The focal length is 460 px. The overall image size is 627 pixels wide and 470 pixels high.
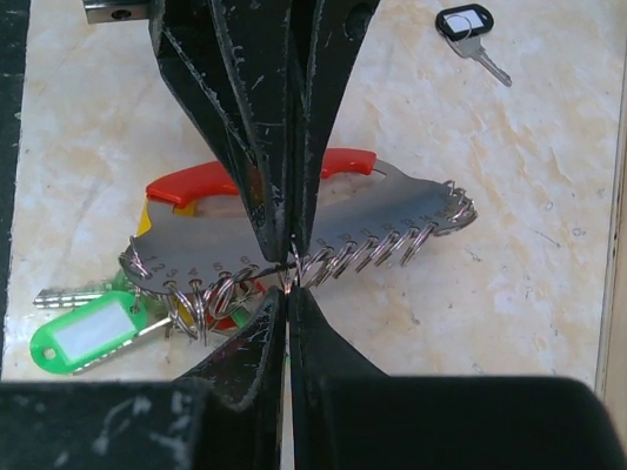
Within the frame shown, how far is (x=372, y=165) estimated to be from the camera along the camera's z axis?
22.0 cm

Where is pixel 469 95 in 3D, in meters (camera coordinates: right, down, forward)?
(0.098, -0.088, 0.291)

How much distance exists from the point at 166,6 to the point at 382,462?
12.5cm

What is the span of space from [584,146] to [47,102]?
32.1 centimetres

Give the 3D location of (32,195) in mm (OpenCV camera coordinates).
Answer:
(-124, -17, 198)

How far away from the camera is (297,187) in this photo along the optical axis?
137 mm

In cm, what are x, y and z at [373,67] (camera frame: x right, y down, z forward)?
(3.6, -9.9, 27.4)

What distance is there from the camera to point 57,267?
0.194m

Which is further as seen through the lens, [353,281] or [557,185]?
[557,185]

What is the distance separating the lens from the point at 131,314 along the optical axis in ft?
0.618

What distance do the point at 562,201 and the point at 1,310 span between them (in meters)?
0.313

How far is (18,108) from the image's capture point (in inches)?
8.74

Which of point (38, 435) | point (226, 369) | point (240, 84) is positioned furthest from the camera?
point (240, 84)

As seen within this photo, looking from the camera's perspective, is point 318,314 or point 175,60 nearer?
point 318,314

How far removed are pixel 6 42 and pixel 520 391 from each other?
0.280 meters

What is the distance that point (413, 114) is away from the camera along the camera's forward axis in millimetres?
274

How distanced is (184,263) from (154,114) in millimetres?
102

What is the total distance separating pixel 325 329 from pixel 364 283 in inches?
5.19

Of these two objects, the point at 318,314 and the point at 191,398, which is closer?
the point at 191,398

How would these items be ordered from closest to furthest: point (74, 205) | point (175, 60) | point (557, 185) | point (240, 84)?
point (240, 84) < point (175, 60) < point (74, 205) < point (557, 185)

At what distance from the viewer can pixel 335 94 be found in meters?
0.123

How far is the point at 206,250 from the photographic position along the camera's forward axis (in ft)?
0.536

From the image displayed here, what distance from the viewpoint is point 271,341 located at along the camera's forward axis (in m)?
0.098
